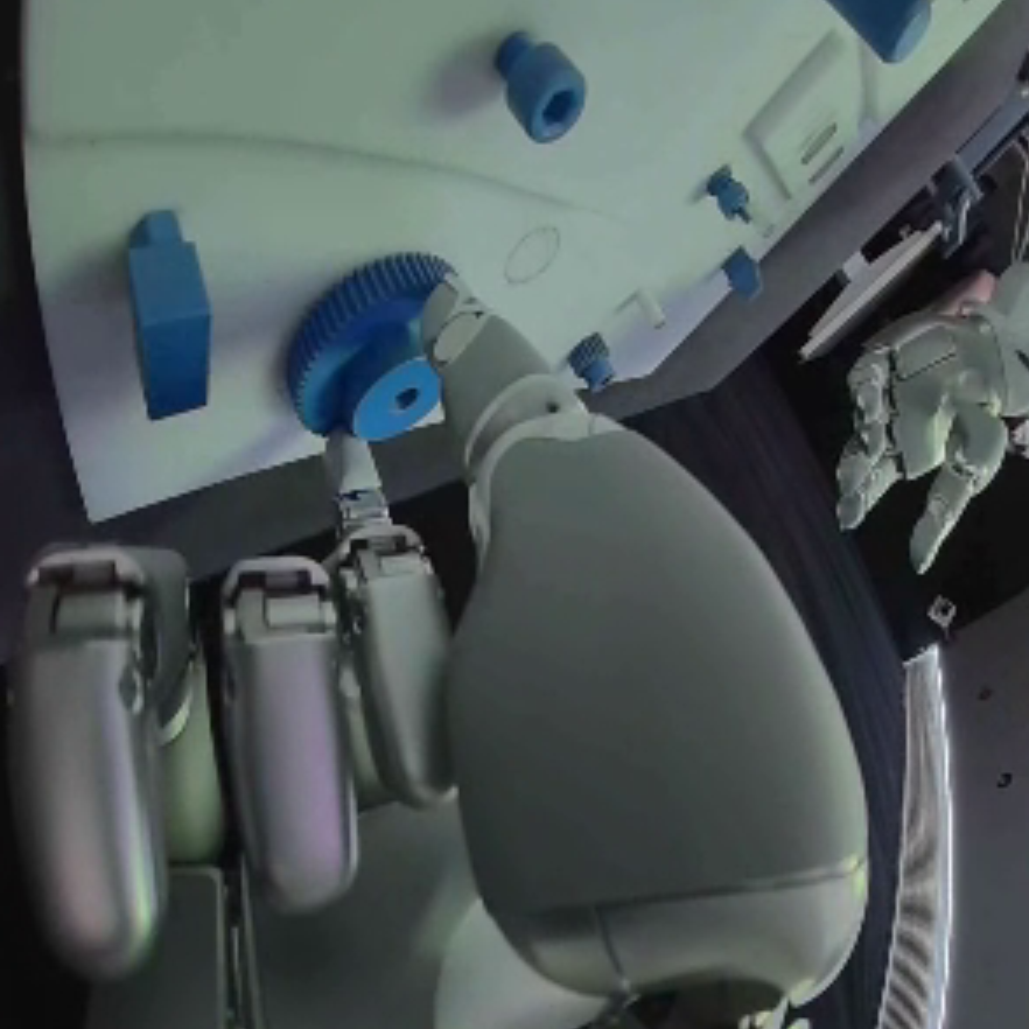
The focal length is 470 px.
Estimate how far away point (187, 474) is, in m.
0.140
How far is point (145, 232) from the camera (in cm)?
6.8
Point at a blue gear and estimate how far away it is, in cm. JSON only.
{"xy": [355, 358], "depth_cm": 12.3}
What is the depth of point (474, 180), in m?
0.110
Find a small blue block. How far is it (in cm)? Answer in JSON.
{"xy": [169, 295], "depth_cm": 6.4}
